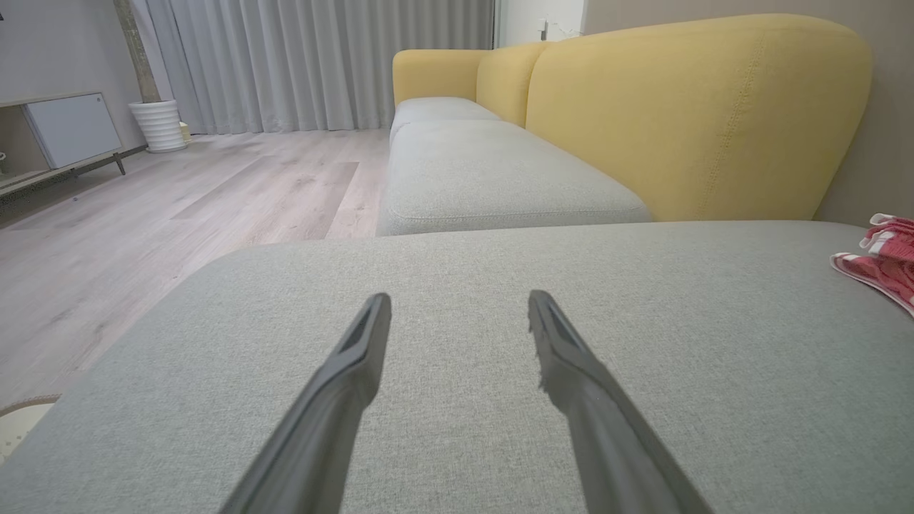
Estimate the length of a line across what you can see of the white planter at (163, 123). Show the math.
Real size ≈ 28.3 cm
Endpoints: (141, 129), (179, 120)
Apparent size = √((179 − 141)² + (129 − 120)²) = 39 px
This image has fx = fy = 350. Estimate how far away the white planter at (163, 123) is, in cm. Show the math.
Depth = focal length × real size / apparent size = 350 × 28.3 / 39 = 254.0 cm
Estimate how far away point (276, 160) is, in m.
2.408
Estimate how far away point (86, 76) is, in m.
2.196
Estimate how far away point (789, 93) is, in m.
0.548
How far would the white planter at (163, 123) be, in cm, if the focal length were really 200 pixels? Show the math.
Depth = focal length × real size / apparent size = 200 × 28.3 / 39 = 145.1 cm
